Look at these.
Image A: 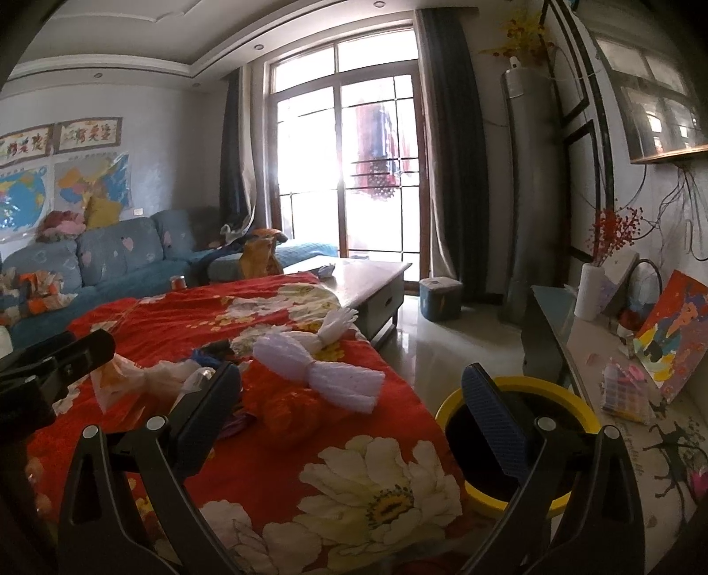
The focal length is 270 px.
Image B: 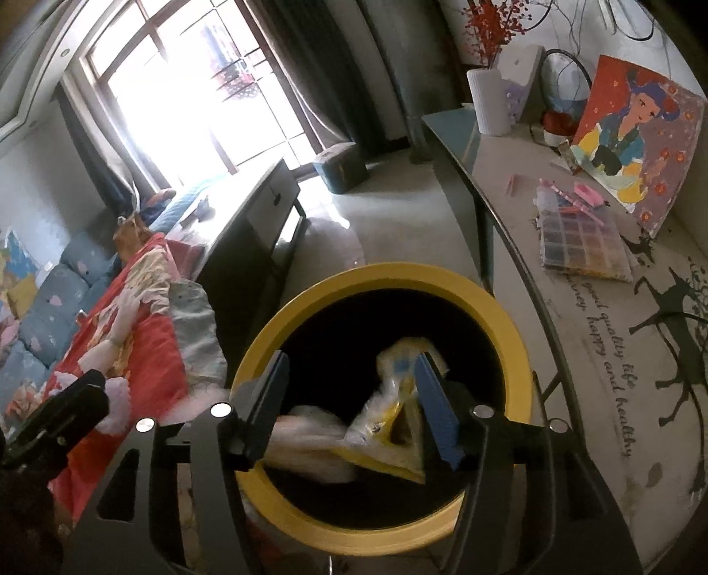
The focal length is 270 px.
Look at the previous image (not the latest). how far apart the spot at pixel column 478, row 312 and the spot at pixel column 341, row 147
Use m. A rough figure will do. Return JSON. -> {"value_m": 1.9}
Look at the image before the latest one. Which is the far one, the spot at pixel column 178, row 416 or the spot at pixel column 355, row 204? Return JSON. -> {"value": "spot at pixel column 355, row 204"}
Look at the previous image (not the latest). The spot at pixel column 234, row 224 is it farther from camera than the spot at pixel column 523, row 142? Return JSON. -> {"value": true}
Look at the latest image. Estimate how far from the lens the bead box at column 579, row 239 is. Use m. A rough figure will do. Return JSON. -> {"value_m": 0.3}
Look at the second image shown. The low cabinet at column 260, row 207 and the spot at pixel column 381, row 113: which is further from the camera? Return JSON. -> {"value": "spot at pixel column 381, row 113"}
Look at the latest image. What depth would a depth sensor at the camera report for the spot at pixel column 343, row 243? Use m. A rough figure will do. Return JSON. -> {"value_m": 1.3}
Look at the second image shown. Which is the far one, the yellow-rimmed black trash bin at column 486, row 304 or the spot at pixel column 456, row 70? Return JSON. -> {"value": "spot at pixel column 456, row 70"}
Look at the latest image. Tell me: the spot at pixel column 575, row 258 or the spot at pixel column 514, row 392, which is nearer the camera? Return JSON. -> {"value": "spot at pixel column 514, row 392"}
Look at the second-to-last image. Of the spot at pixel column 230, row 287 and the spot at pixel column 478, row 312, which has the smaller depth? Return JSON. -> {"value": "spot at pixel column 230, row 287"}
